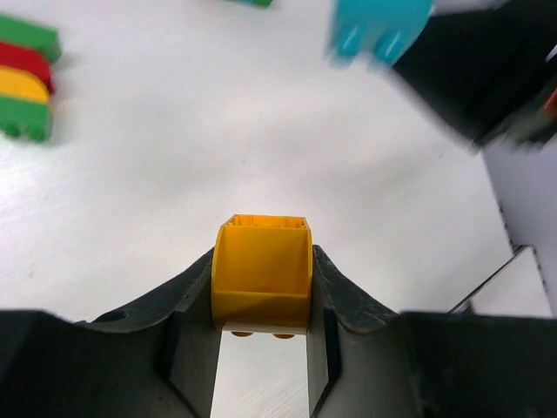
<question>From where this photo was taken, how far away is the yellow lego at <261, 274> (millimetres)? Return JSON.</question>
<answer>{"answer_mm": 120}</answer>
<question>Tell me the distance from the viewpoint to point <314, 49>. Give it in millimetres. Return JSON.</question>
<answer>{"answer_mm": 396}</answer>
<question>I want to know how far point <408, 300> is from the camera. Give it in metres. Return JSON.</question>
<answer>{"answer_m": 0.44}</answer>
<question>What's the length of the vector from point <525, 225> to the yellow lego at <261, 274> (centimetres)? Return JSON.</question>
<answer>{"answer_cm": 62}</answer>
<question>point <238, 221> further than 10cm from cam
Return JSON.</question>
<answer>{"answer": true}</answer>
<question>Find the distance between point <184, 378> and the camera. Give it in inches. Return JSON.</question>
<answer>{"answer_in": 3}</answer>
